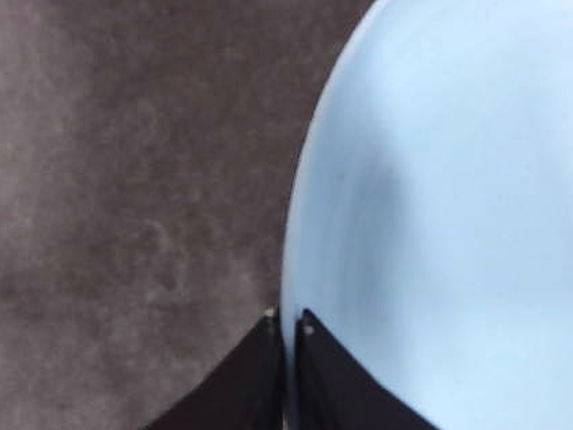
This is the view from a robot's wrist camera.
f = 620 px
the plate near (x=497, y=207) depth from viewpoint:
16.9 centimetres
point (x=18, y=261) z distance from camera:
16.9 centimetres
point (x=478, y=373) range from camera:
16.6 centimetres
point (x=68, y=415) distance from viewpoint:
16.7 centimetres
